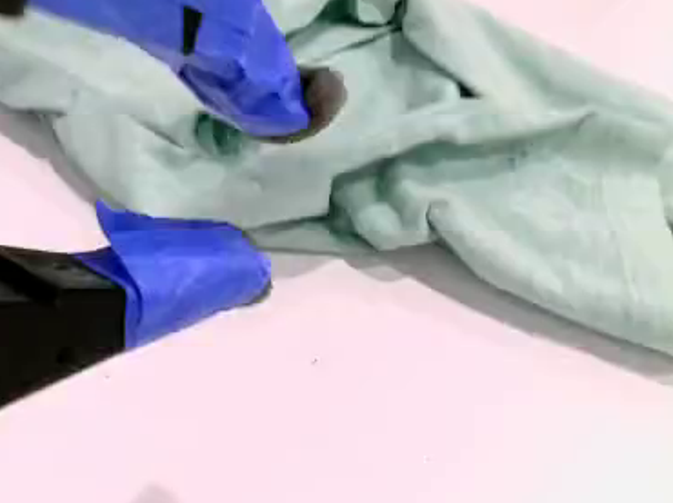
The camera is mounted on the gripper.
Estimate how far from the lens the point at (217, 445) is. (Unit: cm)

About 19.2 centimetres.

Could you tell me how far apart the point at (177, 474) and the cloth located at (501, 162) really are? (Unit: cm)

About 13.6 centimetres.

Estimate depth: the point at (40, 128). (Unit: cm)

About 25.6 centimetres.

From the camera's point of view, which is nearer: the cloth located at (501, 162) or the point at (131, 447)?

The point at (131, 447).

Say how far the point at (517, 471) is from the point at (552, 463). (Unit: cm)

About 1.0 centimetres.

